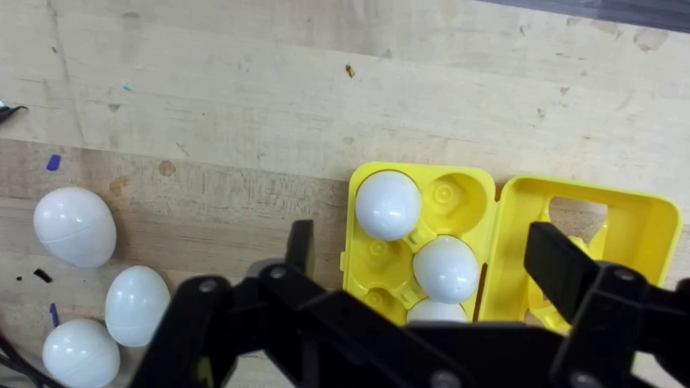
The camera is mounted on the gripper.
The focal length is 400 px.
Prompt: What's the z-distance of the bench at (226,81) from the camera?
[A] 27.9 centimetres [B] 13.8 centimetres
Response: [A]

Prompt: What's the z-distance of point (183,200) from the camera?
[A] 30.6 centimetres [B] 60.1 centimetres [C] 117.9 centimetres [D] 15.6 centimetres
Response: [A]

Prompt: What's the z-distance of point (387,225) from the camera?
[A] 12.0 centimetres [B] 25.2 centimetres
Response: [B]

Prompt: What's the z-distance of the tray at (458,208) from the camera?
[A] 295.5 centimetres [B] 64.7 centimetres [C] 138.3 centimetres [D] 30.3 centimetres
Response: [D]

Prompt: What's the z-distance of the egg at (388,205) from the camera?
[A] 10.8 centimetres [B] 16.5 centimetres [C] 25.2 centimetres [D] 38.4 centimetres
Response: [C]

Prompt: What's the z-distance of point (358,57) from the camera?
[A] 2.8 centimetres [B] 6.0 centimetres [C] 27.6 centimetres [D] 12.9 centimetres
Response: [C]

